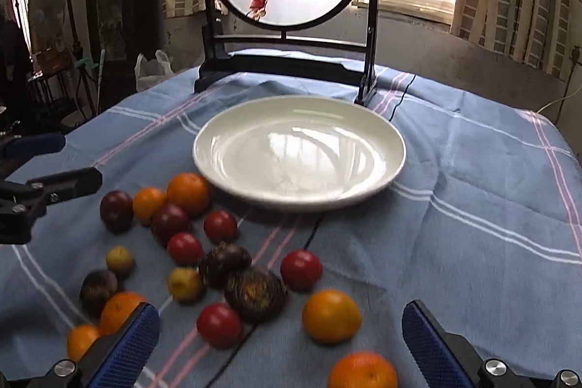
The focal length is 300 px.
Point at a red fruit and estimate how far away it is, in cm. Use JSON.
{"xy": [219, 325], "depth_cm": 19.1}
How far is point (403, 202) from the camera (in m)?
0.31
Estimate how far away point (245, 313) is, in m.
0.21
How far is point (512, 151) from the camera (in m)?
0.39
